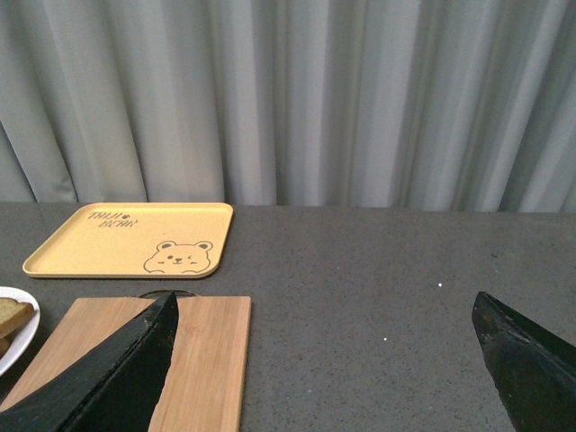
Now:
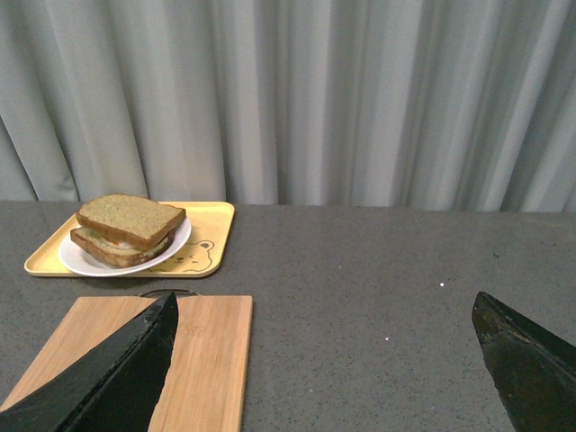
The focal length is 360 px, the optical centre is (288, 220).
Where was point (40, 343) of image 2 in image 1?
[39, 344]
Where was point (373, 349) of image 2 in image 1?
[372, 349]
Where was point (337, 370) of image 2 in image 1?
[336, 370]
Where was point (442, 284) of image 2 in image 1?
[440, 285]
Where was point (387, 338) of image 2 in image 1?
[385, 339]
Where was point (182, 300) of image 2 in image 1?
[180, 300]
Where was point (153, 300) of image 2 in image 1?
[152, 300]
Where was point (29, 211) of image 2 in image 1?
[27, 213]
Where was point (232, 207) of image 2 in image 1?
[231, 208]
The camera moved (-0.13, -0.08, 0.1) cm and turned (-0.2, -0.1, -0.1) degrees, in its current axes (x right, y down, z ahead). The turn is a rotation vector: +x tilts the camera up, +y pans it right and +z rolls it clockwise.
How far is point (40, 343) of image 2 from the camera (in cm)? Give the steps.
In image 1: (39, 344)
Lens distortion: small
With the camera's turn undone = (39, 344) rotated by (0.2, 0.1, 0.1) degrees = (40, 342)
Parallax in y = 342 - 343 = -1 px, too small to triangulate
Depth ~ 44.0 cm
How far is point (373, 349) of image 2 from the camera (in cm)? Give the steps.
In image 1: (372, 349)
Lens distortion: small
With the camera's turn undone = (372, 349) rotated by (0.2, 0.1, 0.1) degrees = (372, 348)
Parallax in x = 372 - 373 = -1 px, too small to triangulate
Depth ~ 43.1 cm
